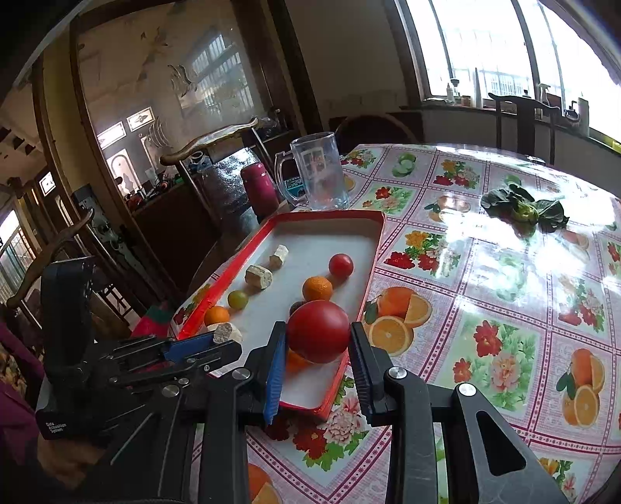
* **breadth of the red tomato at (318, 328):** 3.0cm
* **3D dist the green grape at (238, 300) to the orange tangerine at (318, 287):** 10.9cm
* **farther object (the red tomato at (318, 328) | the orange tangerine at (318, 287)):** the orange tangerine
